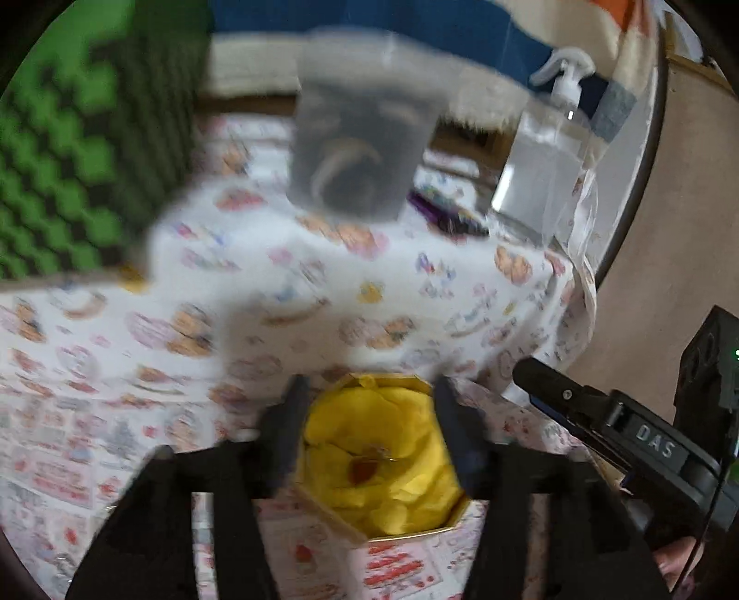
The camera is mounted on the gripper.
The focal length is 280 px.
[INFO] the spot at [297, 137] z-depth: 134 mm
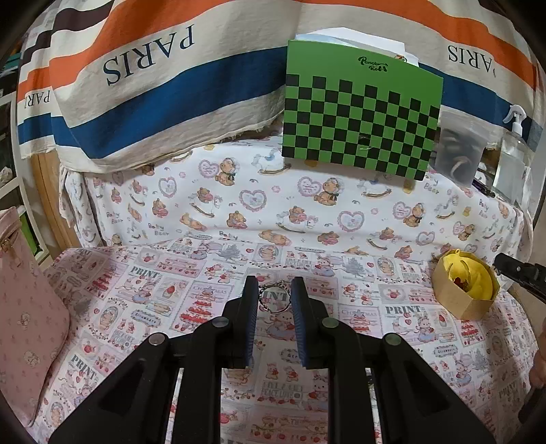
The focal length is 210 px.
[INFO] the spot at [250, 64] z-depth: 198 mm
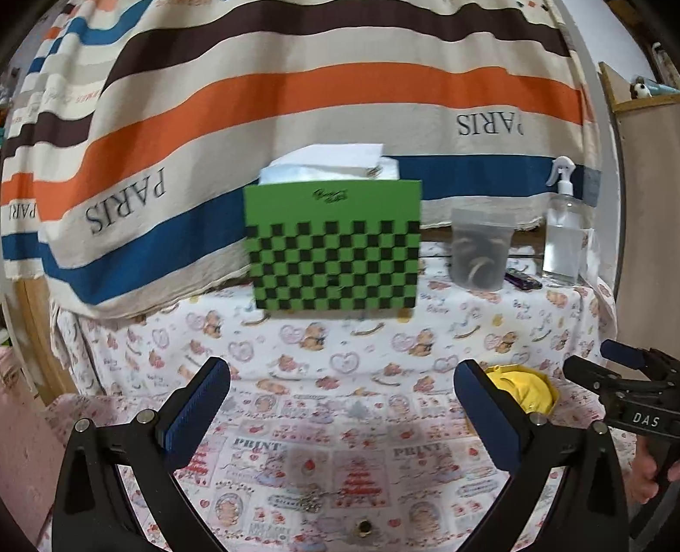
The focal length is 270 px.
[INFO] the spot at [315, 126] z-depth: 321 mm
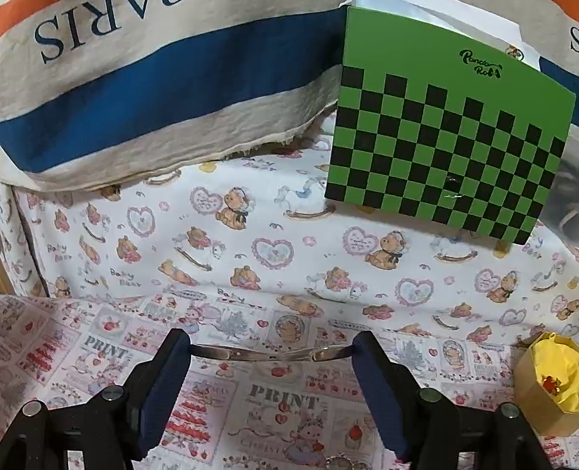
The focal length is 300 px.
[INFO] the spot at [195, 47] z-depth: 173 mm
